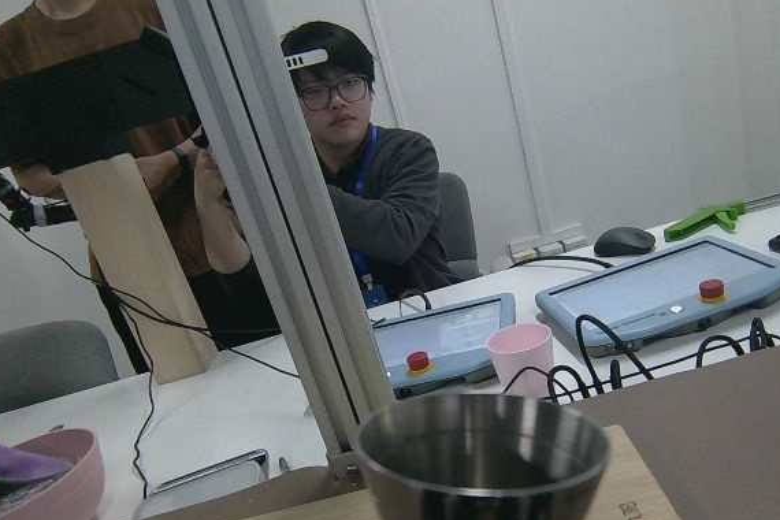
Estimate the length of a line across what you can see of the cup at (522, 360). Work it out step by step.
True size ≈ 6.9 cm
Edges: (491, 360), (553, 360)
Size in the image = 553 - 491 = 62 px
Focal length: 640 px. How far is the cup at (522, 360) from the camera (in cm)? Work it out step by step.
Depth = focal length × true size / size in the image = 640 × 6.9 / 62 = 71.2 cm
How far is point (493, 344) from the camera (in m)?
0.742
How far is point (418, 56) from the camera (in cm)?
220.1
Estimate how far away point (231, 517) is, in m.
0.513
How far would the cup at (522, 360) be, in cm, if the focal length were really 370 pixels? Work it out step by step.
Depth = focal length × true size / size in the image = 370 × 6.9 / 62 = 41.2 cm
